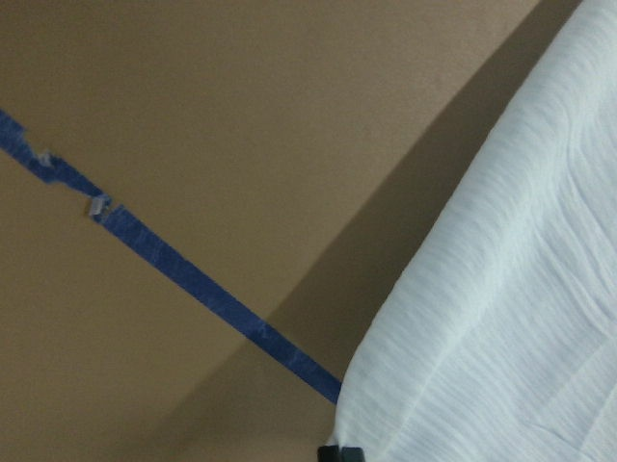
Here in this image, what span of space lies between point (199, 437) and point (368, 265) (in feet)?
0.339

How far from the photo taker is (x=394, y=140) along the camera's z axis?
0.190 meters

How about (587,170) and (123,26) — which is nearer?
(123,26)

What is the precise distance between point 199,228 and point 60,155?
53 millimetres

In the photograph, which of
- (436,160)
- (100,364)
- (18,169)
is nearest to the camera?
(18,169)

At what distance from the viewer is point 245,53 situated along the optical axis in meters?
0.164

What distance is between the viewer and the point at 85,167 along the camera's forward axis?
0.155 meters

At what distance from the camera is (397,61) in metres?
0.183

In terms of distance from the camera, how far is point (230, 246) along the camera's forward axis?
0.583 ft

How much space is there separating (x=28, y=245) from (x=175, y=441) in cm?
9.8

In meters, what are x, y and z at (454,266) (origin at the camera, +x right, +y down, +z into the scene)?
(0.061, 0.014, 0.188)

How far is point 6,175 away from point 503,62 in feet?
0.660

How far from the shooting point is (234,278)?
0.594ft

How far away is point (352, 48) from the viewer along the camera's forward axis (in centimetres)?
17.6

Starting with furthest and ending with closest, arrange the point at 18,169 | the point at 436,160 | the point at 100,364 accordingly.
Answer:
the point at 436,160
the point at 100,364
the point at 18,169

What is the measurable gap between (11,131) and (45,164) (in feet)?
0.046

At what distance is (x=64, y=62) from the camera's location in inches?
5.76

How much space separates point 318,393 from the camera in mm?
204

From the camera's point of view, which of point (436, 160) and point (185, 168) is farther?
point (436, 160)

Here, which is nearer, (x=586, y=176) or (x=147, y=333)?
(x=147, y=333)

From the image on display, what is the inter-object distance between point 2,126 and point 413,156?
15.3 centimetres

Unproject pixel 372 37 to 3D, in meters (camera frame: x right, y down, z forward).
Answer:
(0.025, -0.078, 0.177)

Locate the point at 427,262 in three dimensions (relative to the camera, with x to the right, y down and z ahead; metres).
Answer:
(0.049, 0.012, 0.187)
